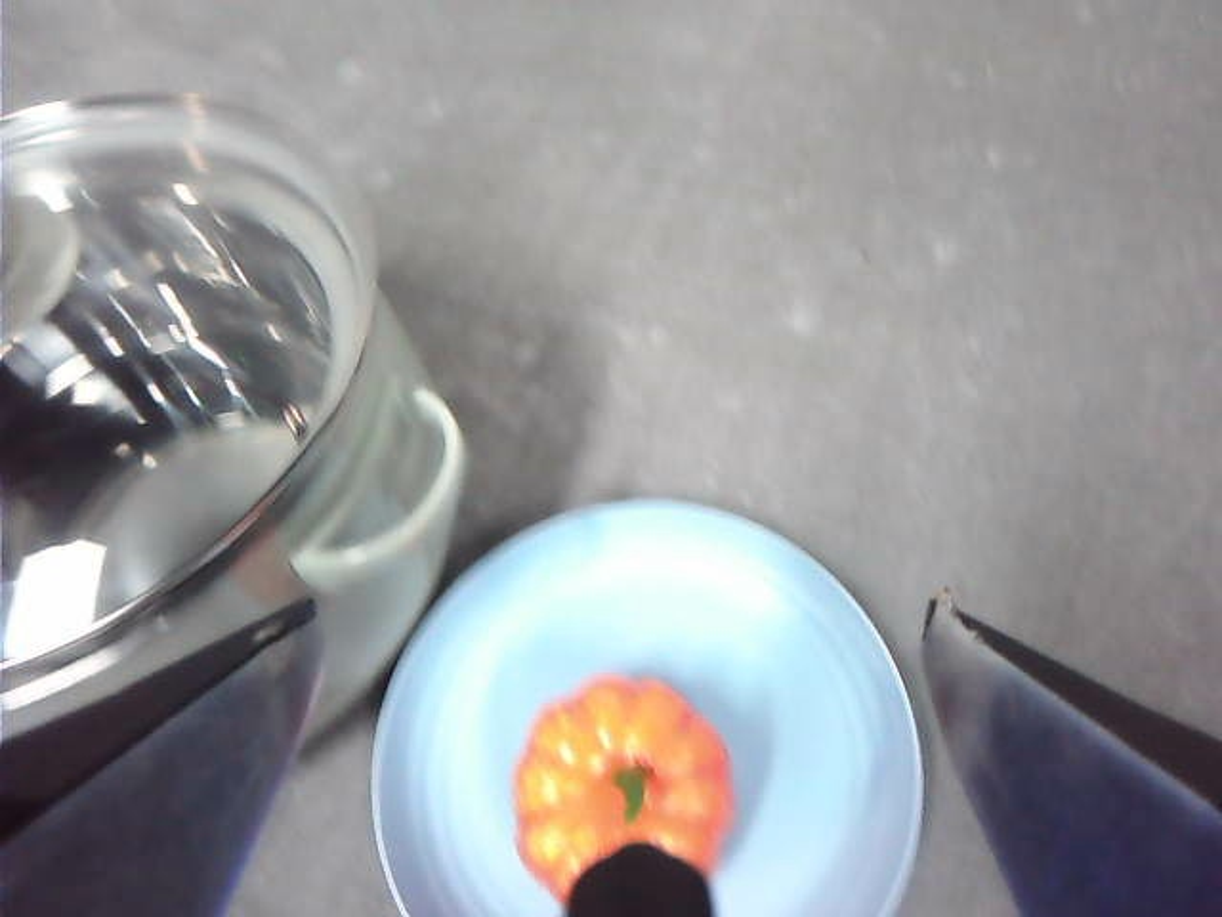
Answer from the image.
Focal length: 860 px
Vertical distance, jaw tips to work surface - 223 mm
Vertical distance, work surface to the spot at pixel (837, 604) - 19 mm
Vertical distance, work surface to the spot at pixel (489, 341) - 0 mm
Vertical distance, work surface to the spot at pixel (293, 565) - 118 mm
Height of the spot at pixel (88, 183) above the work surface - 145 mm
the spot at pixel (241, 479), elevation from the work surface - 18 mm
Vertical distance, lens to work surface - 351 mm
